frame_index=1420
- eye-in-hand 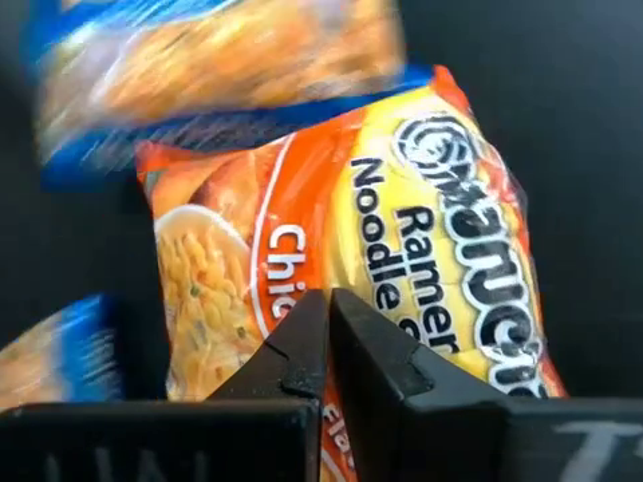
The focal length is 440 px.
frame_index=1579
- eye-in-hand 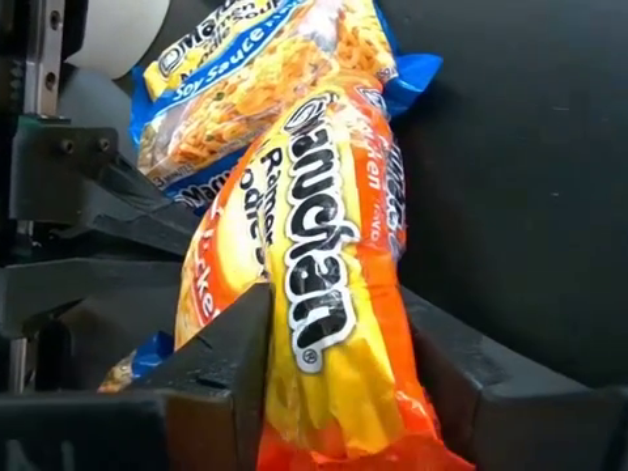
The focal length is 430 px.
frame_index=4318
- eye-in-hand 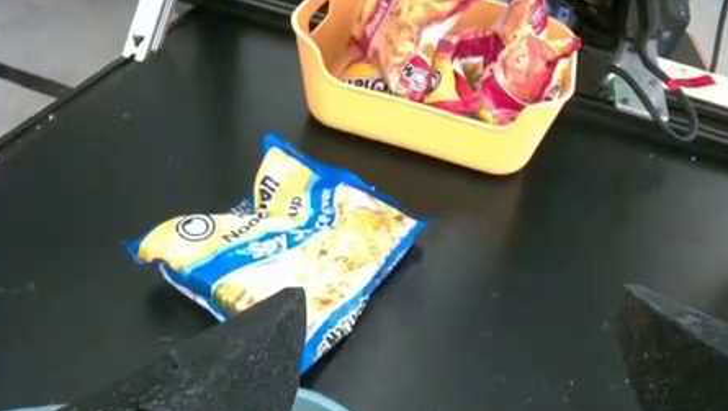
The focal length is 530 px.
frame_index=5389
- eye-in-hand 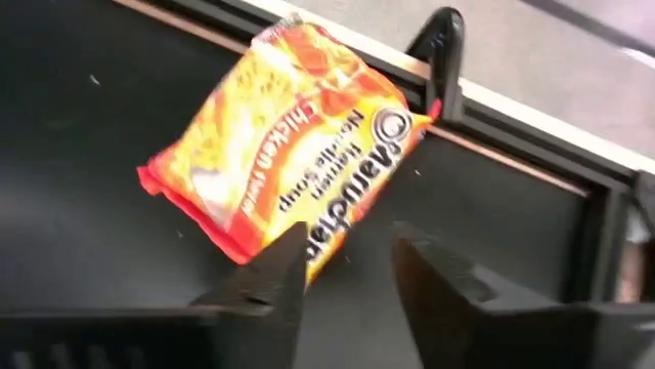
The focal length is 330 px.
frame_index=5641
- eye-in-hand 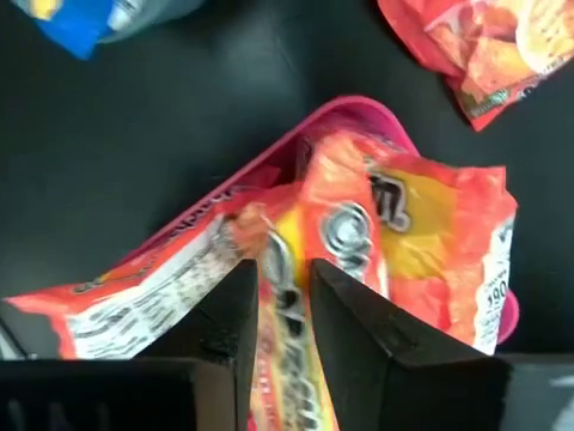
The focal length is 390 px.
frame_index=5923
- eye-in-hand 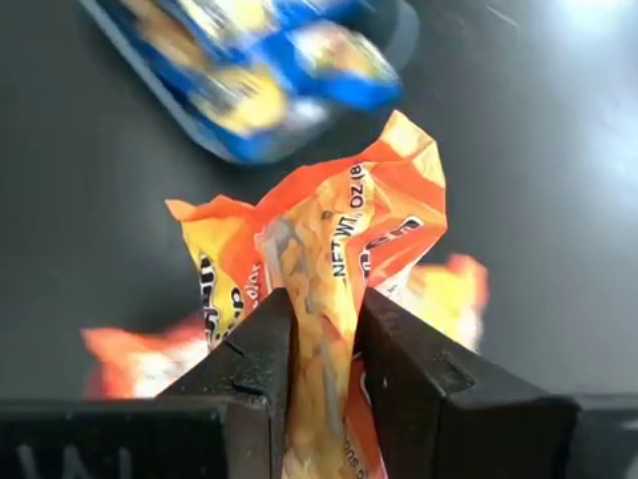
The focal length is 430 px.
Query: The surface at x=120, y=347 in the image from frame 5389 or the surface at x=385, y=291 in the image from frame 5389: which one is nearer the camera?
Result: the surface at x=120, y=347 in the image from frame 5389
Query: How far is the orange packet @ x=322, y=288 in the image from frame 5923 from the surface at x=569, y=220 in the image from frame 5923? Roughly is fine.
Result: 329mm
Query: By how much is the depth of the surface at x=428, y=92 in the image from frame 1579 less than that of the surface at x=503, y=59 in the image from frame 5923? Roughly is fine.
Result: 193mm
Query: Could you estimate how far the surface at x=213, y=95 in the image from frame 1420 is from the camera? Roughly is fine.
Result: 141mm
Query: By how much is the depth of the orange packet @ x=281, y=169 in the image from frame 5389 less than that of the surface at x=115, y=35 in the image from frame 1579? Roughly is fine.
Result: 120mm
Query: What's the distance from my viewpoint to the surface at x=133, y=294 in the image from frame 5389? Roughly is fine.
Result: 195mm
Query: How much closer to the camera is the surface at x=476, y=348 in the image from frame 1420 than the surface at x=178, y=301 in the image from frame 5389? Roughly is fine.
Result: 96mm
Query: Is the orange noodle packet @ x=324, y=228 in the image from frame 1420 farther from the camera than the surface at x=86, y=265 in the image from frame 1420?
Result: no
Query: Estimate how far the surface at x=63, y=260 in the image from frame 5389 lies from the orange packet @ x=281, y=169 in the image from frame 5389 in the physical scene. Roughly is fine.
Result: 140mm
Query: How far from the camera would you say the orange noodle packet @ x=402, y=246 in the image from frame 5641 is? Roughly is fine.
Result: 126mm
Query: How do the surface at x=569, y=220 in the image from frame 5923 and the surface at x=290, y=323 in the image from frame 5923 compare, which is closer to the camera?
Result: the surface at x=290, y=323 in the image from frame 5923
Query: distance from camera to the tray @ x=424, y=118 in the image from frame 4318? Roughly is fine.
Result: 378mm
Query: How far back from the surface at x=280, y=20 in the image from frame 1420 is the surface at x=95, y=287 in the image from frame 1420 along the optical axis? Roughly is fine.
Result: 31mm
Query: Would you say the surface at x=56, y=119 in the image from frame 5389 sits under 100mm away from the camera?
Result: no
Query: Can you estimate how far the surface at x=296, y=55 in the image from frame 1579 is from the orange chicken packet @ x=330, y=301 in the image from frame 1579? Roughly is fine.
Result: 111mm
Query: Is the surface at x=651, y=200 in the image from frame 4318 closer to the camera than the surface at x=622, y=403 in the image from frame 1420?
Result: no
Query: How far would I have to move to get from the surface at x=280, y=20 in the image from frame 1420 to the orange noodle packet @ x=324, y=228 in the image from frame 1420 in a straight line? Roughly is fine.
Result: 70mm
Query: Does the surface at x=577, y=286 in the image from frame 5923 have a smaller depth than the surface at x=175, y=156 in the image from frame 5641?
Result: no
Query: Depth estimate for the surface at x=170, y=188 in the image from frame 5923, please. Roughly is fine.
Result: 295mm
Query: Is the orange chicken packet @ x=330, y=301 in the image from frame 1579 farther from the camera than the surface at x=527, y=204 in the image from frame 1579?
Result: no
